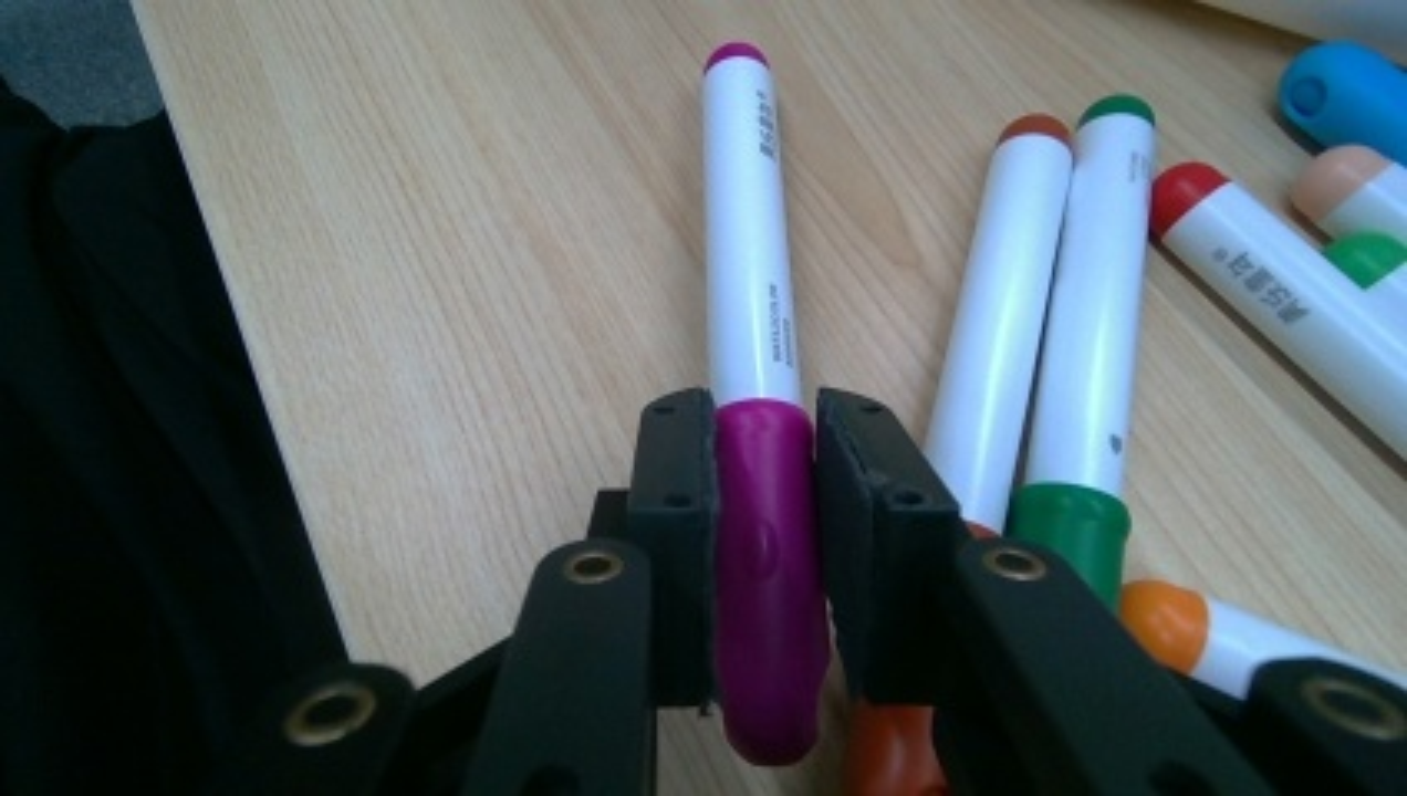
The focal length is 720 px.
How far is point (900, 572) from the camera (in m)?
0.072
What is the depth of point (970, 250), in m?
0.137
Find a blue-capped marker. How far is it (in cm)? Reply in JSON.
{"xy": [1342, 84], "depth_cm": 14.6}
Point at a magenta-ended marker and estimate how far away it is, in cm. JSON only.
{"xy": [768, 625], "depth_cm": 8.3}
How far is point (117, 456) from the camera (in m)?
0.177
